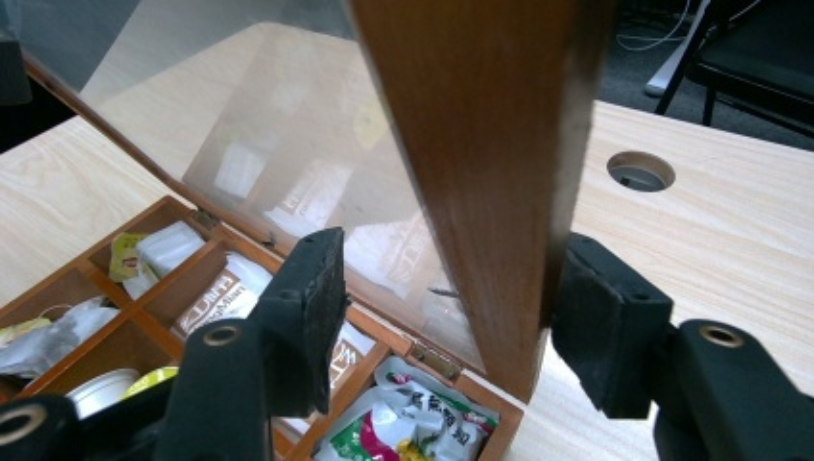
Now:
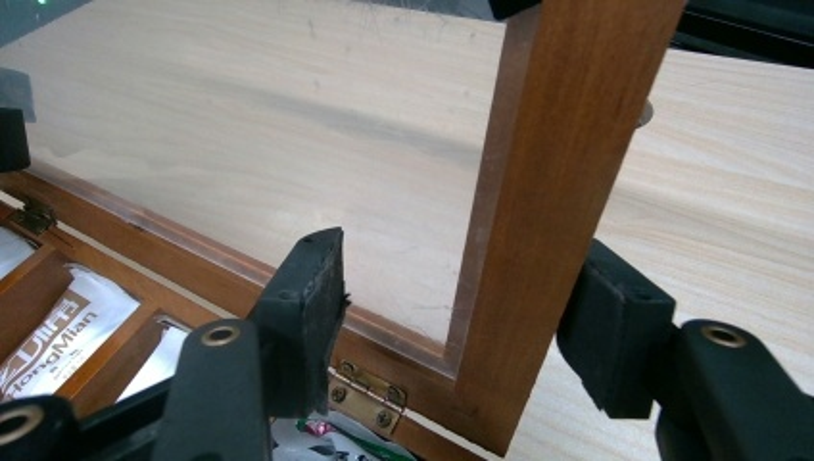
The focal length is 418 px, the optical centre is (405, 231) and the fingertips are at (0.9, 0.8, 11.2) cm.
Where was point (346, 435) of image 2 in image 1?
[420, 384]
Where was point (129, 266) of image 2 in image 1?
[274, 257]
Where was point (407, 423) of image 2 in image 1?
[464, 378]
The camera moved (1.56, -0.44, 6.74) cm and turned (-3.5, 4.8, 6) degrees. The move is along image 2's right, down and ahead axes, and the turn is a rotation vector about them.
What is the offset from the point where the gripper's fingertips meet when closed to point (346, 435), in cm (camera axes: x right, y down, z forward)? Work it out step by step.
In image 1: (420, 384)
Lens distortion: small
Corrected for the turn = (420, 384) rotated by (3.5, -4.8, -6) degrees = (399, 355)
Disparity in y = 355 - 435 = -80 px
Pixels from centre = 355 - 231 = 124 px
Depth = (focal length · move down - pixels from centre · move ahead) / disparity = (418 · (-0.44) - 124 · 6.74) / (-80) = (-183.92 - 835.76) / (-80) = -1019.68 / (-80) = 12.7 cm
Right of the camera = (x - centre x) · depth / focal length = (346 - 405) · 12.7 / 418 = -1.8 cm
Down from the camera = (y - centre y) · depth / focal length = (435 - 231) · 12.7 / 418 = 6.2 cm
Offset = (right, down, depth) - fingertips = (-1.8, 6.2, 12.7) - (0.9, 0.8, 11.2) = (-2.7, 5.4, 1.5) cm
Between the fingers? no
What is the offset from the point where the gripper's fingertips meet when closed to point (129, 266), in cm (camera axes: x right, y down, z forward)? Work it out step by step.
In image 1: (274, 257)
Lens distortion: small
Corrected for the turn = (274, 257) rotated by (3.5, -4.8, -6) degrees = (237, 248)
Disparity in x = 237 - 129 = 108 px
Pixels from centre = 237 - 405 = -168 px
Depth = (focal length · move right - pixels from centre · move ahead) / disparity = (418 · 1.56 - (-168) · 6.74) / 108 = (652.08 - (-1132.32)) / 108 = 1784.4 / 108 = 16.5 cm
Right of the camera = (x - centre x) · depth / focal length = (129 - 405) · 16.5 / 418 = -10.9 cm
Down from the camera = (y - centre y) · depth / focal length = (266 - 231) · 16.5 / 418 = 1.4 cm
Offset = (right, down, depth) - fingertips = (-10.9, 1.4, 16.5) - (0.9, 0.8, 11.2) = (-11.8, 0.6, 5.3) cm
Between the fingers? no
